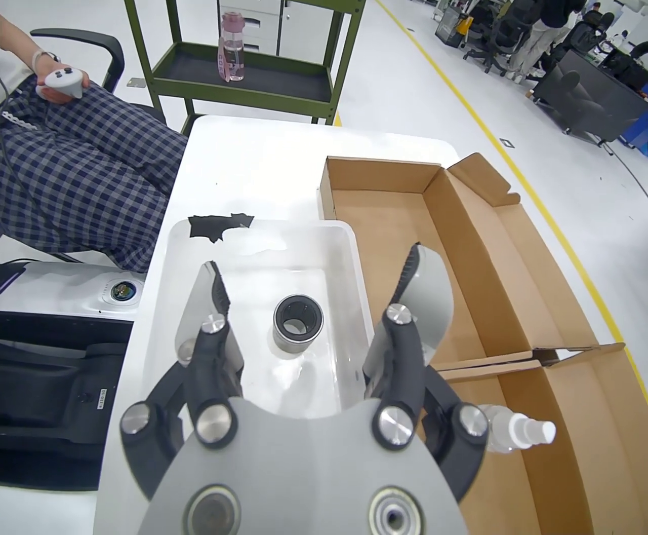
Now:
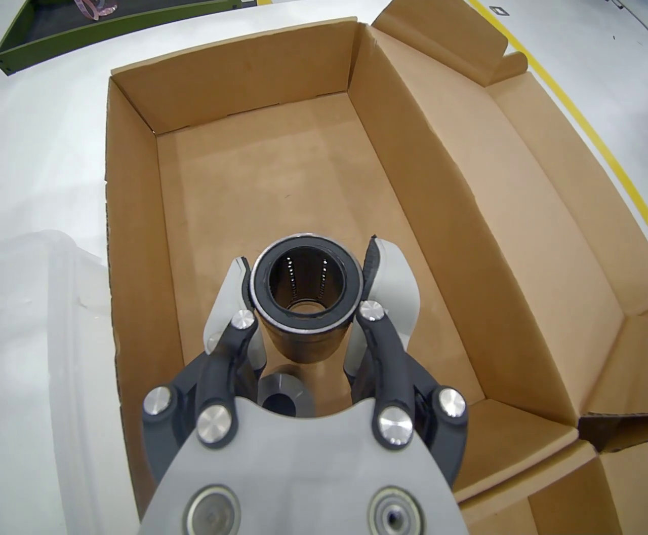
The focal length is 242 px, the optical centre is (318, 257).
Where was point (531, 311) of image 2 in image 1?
[510, 303]
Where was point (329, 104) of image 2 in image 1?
[412, 198]
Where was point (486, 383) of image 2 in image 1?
[488, 349]
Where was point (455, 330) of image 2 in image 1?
[472, 322]
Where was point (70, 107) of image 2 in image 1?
[263, 155]
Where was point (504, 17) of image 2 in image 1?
[511, 149]
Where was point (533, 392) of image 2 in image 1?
[511, 344]
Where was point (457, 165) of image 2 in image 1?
[482, 241]
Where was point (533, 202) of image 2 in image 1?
[514, 269]
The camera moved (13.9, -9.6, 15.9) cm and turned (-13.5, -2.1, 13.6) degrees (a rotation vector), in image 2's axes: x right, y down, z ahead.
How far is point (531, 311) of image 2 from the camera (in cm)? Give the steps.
Match in image 1: (510, 303)
Lens distortion: too large to triangulate
Estimated depth ≈ 11.9 cm
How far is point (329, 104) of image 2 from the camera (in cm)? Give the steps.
Match in image 1: (412, 198)
Lens distortion: small
With the camera's turn undone = (412, 198) rotated by (13.5, 2.1, -13.6) degrees = (407, 106)
Parallax in x = 407 − 329 = 78 px
Pixels from centre = 407 − 318 = 89 px
Depth = (focal length × move right − pixels from centre × move ahead) ÷ parallax = (242 × 13.9 − 89 × 15.9) ÷ 78 = (3363.8 − 1415.1) ÷ 78 = 1948.7 ÷ 78 = 25.0 cm
